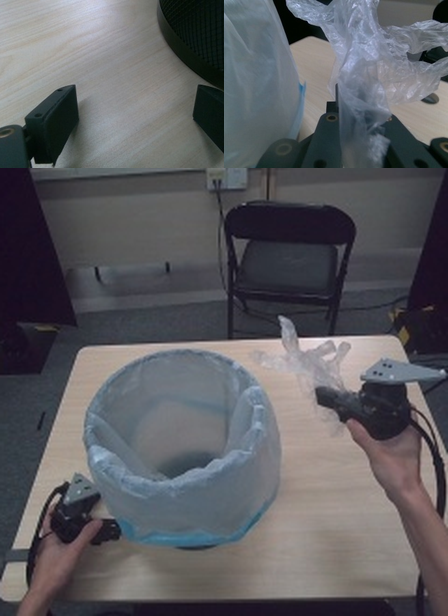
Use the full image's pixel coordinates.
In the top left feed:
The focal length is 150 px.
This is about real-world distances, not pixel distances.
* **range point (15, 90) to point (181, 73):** 15.6 centimeters
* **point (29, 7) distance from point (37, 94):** 12.5 centimeters
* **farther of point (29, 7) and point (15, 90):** point (29, 7)
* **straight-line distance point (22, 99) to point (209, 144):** 15.7 centimeters
